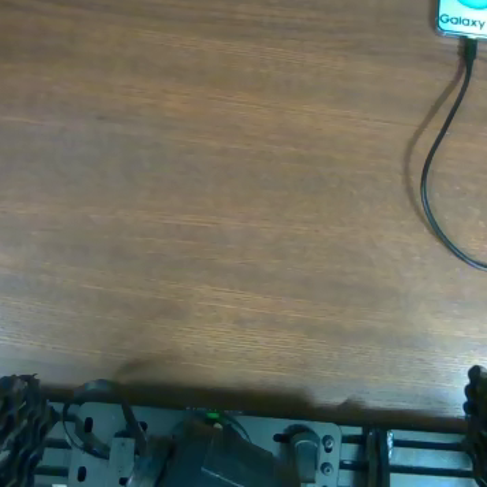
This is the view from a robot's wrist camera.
lateral correction for the phone:
Right.
fingertip plane to the phone:
0.381 m.
